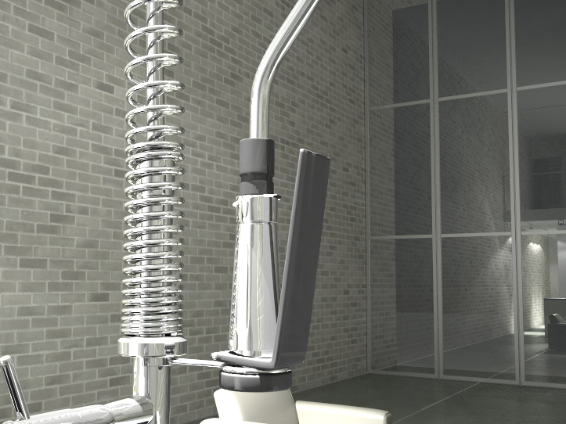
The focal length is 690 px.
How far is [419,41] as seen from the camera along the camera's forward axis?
10392 millimetres

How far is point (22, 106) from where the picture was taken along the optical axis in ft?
16.5

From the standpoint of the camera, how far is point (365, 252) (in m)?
10.5

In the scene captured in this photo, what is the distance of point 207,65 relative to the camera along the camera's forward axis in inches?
280

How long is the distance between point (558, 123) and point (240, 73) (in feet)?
14.6

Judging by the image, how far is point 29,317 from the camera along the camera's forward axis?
497 centimetres

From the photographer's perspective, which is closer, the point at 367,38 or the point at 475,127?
the point at 475,127

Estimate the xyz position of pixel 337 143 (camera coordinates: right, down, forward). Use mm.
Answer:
(755, -960, 9783)

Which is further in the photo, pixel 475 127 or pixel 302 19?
pixel 475 127

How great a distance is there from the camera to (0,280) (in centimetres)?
477

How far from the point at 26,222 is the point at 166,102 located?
2.02m

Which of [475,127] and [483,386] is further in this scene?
[475,127]

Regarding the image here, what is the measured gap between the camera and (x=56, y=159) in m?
5.28

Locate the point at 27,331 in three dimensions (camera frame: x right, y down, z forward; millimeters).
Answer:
(-1848, 865, 4951)

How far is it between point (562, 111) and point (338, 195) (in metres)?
3.13

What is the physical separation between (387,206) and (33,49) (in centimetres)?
638

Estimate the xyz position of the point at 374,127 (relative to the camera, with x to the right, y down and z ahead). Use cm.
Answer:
(139, -129, 1061)

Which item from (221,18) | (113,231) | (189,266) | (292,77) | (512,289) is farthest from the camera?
(512,289)

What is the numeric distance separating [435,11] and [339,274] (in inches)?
163

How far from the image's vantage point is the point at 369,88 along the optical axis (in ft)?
35.2

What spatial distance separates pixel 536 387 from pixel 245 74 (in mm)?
5466

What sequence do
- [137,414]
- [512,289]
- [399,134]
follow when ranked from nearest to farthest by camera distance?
[137,414]
[512,289]
[399,134]

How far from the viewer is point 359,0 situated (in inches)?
424
